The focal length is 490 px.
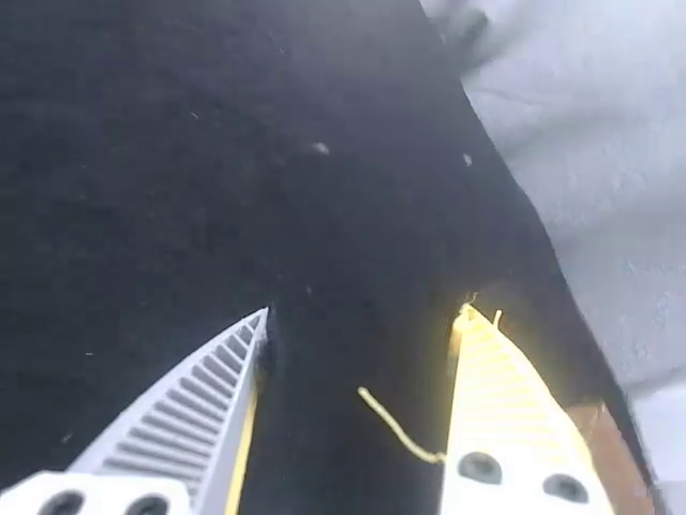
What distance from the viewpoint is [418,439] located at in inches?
9.25

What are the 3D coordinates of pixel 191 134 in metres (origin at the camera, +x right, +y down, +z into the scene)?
(-0.057, -0.048, 0.201)

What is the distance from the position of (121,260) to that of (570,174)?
462 mm

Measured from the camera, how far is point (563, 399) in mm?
350

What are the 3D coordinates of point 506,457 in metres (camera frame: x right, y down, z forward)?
(0.029, 0.034, 0.080)

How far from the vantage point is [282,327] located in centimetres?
19.9

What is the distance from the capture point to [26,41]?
169 mm

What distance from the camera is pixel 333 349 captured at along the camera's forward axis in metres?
0.21

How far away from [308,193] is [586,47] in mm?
368

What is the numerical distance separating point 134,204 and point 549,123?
1.456ft

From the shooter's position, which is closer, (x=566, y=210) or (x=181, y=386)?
(x=181, y=386)

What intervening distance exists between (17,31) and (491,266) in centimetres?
29.5

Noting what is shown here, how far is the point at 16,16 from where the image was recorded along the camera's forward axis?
0.17 meters

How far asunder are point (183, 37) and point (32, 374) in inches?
6.10

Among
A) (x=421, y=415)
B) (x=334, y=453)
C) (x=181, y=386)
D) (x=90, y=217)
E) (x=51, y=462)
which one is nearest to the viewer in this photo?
(x=181, y=386)

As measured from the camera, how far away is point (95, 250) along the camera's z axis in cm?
15.9

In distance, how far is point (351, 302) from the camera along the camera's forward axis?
0.762 ft

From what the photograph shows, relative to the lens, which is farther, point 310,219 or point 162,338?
point 310,219

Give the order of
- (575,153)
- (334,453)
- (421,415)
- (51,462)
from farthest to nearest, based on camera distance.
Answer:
(575,153)
(421,415)
(334,453)
(51,462)

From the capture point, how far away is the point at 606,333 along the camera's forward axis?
0.54 metres

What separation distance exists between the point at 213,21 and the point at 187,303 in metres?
0.14

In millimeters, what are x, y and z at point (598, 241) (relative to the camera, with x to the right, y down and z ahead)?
(281, -9, 514)

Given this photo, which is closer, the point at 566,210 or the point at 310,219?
the point at 310,219
